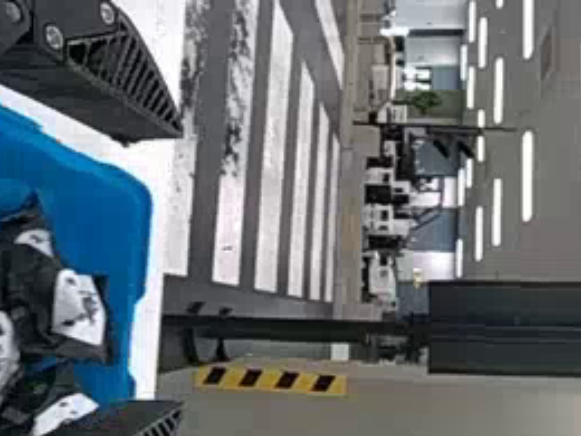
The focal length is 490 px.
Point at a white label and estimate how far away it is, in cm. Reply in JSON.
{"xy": [79, 316], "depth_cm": 39.5}
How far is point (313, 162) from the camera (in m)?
5.192
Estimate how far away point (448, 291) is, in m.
1.779
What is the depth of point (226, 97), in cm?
280.9
